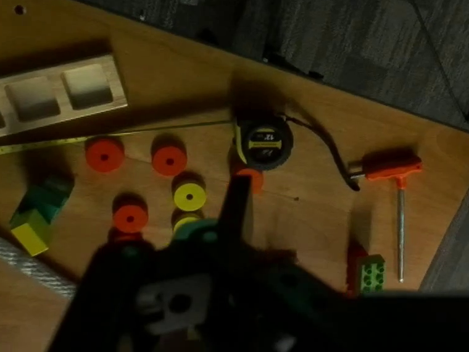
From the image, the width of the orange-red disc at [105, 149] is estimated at 1.5in.
